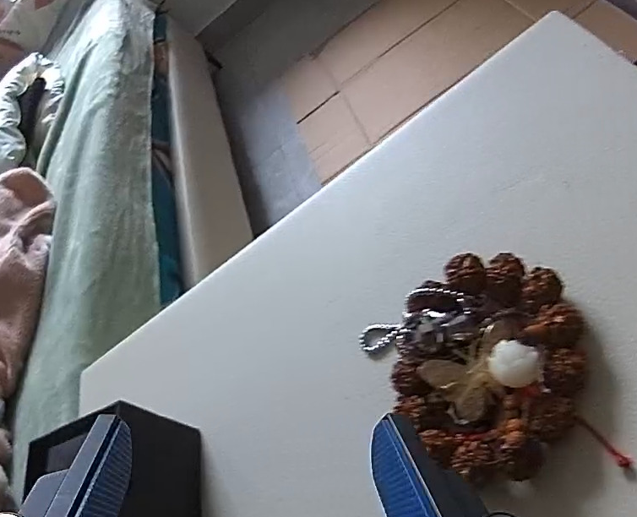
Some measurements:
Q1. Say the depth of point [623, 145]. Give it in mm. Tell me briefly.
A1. Point [623, 145] appears at a camera distance of 202 mm.

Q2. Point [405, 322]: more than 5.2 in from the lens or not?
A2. yes

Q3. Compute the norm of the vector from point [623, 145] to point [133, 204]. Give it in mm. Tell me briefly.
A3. Going straight from point [623, 145] to point [133, 204] covers 581 mm.

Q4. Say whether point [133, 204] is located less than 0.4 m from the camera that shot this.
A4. no

